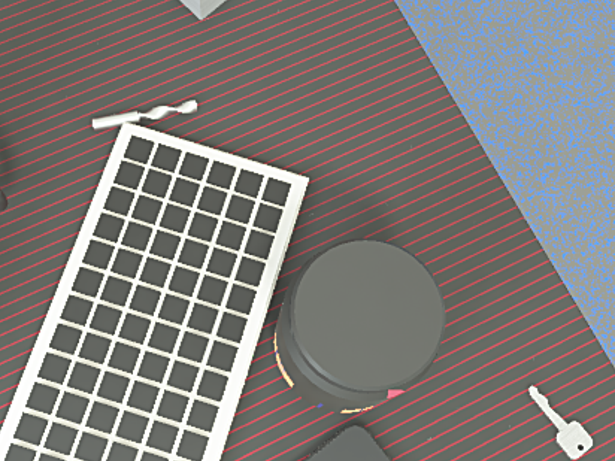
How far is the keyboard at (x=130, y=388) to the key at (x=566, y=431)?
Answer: The distance is about 27.4 cm.
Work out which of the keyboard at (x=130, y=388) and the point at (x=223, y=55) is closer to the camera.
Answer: Should be the keyboard at (x=130, y=388).
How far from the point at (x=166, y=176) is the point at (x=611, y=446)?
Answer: Somewhere around 33.2 cm.
